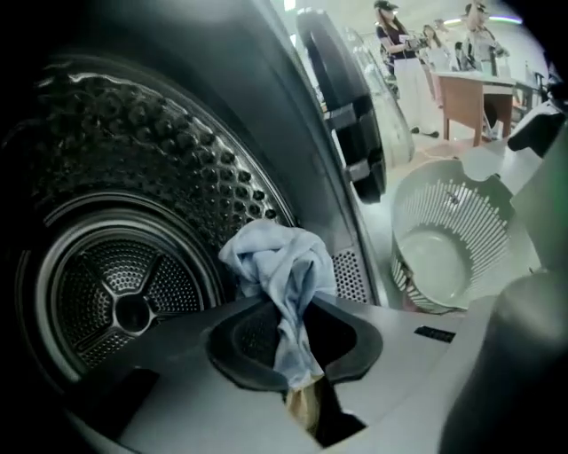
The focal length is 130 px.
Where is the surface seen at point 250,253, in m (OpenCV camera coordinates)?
(-0.030, 0.023, 0.110)

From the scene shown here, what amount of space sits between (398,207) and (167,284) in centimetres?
65.0

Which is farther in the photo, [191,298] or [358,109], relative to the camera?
[191,298]

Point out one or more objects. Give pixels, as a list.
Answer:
- wooden table (475, 93)

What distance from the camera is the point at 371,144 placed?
13.5 centimetres

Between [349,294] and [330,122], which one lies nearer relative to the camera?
[330,122]

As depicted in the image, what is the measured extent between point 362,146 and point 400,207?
0.257 meters

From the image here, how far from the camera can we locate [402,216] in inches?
12.38

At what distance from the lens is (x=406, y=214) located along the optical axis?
12.55 inches

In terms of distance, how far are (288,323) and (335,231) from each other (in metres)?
0.128

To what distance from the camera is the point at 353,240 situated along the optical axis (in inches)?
6.78

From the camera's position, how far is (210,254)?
39.7 cm

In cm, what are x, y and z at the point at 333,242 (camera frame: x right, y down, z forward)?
(6.8, 2.3, 18.6)

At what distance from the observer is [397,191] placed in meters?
0.242

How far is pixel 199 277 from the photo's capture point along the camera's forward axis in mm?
365

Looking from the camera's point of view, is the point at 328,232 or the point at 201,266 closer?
the point at 328,232

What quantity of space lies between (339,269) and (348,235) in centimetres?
5.0

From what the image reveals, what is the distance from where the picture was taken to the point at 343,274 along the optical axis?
0.176 m
